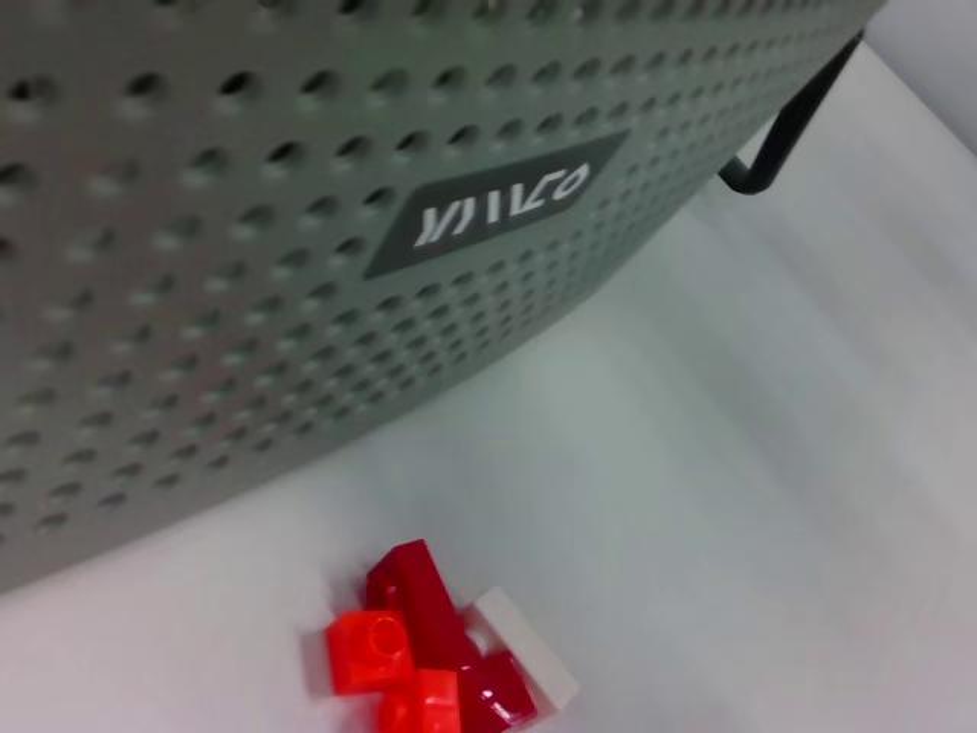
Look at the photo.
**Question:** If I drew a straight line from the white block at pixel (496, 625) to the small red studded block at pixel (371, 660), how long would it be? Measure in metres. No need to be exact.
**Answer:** approx. 0.03 m

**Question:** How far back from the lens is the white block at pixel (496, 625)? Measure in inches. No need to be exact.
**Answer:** approx. 9 in

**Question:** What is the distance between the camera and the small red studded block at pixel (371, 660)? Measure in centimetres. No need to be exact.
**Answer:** approx. 20 cm

